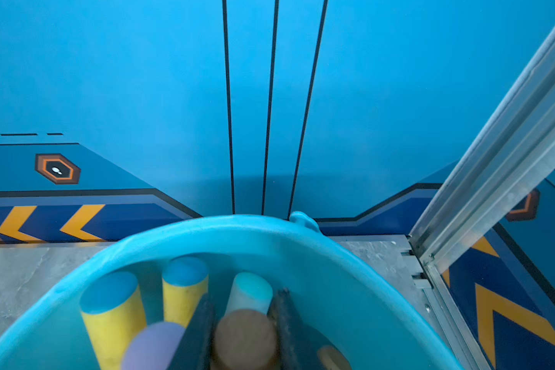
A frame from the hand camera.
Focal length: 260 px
The left/right gap between the gripper fingers and the aluminium post at pixel (x=526, y=134) measures 246 mm right.
The up/down offset of the aluminium post at pixel (x=526, y=134) from the tool axis, in the end effector's frame, is 4 mm up.
Looking down the gripper's axis, the fingertips are behind the bucket at pixel (x=165, y=240) by 49 mm.
In the pointing direction, the distance still to close between the jaws and the aluminium post at pixel (x=526, y=134) is 154 mm.
Measured sideways from the fingers, the position of the bucket at pixel (x=165, y=240) is 47 mm left.
